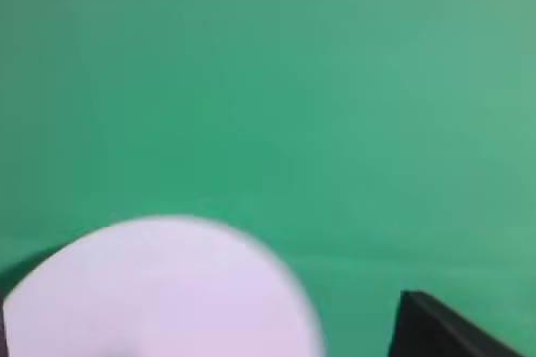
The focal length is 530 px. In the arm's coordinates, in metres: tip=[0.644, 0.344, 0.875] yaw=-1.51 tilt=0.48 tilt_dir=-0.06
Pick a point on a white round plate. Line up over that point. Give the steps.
White round plate: pixel (178, 300)
Going straight down, the gripper lands at: (191, 304)
Offset right in the picture ≈ -0.005 m
Offset up in the picture ≈ 0.001 m
Picture right, in the arm's axes = (cos(yaw), sin(yaw)) = (cos(-1.51), sin(-1.51)) = (0.061, -0.998)
Picture up, in the arm's axes = (-sin(yaw), cos(yaw)) = (0.998, 0.061)
Move = offset right × picture right + offset up × picture up = -0.005 × (0.061, -0.998) + 0.001 × (0.998, 0.061) = (0.001, 0.005) m
Target = tip + move = (0.644, 0.344) + (0.001, 0.005) = (0.645, 0.349) m
Distance to move = √(0.001² + 0.005²) = 0.005 m
Lined up before moving (within 0.02 m)? 0.005 < 0.02, so yes
